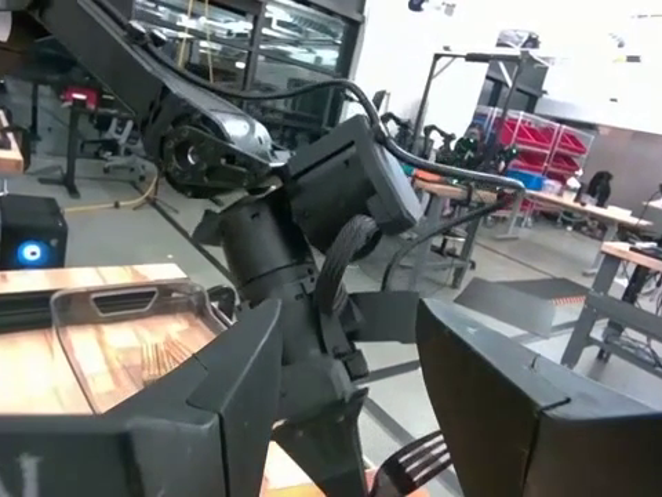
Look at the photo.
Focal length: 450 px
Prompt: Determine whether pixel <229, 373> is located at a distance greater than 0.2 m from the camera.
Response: No

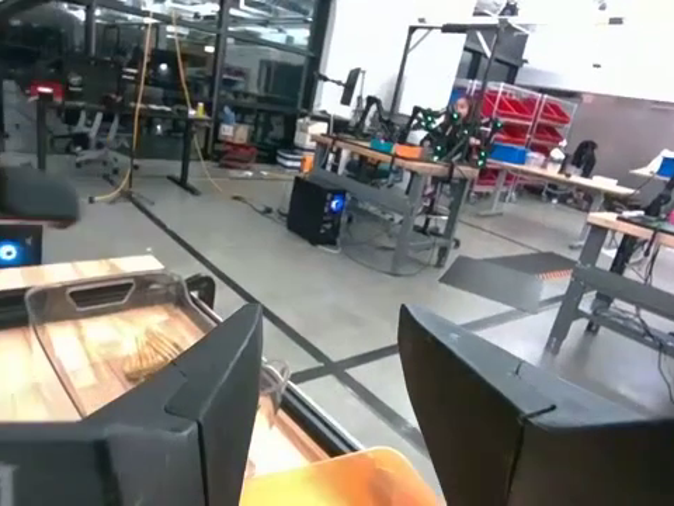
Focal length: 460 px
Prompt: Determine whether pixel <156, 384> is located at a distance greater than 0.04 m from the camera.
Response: Yes

